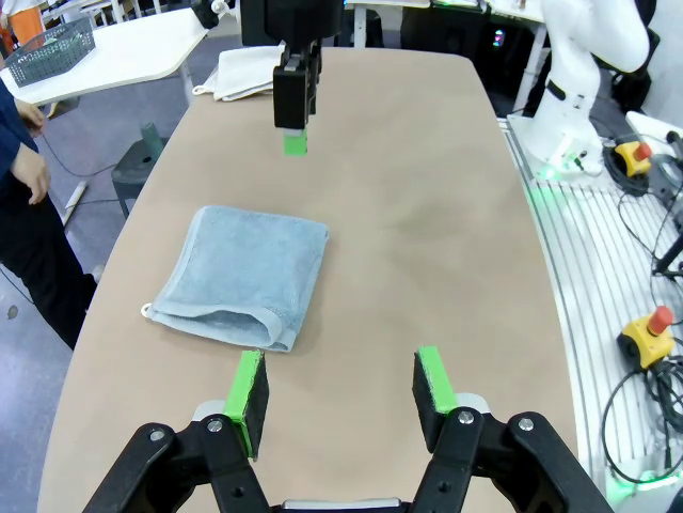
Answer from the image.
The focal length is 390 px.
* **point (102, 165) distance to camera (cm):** 198.3
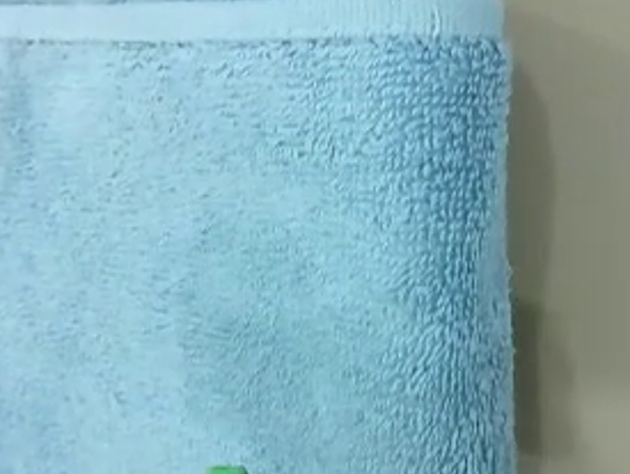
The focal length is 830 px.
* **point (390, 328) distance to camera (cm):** 15.0
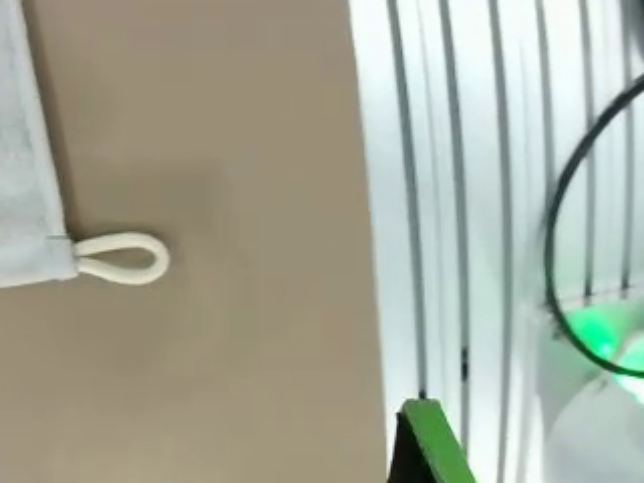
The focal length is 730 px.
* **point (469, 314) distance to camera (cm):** 47.2
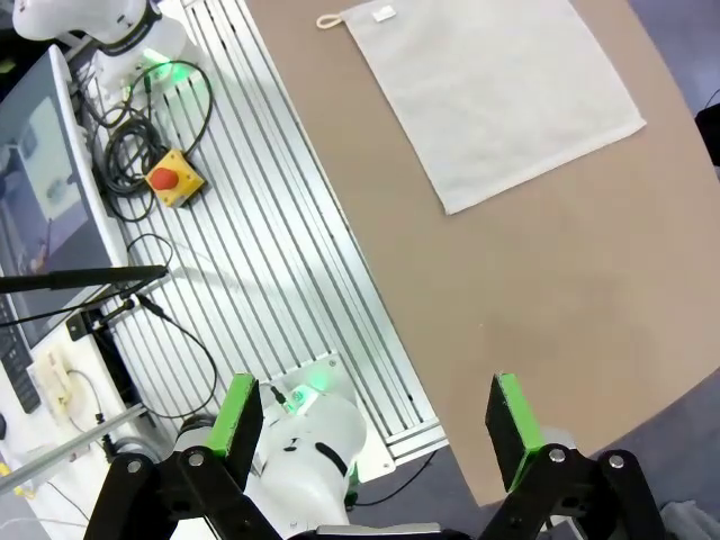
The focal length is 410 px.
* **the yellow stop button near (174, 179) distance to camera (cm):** 61.2
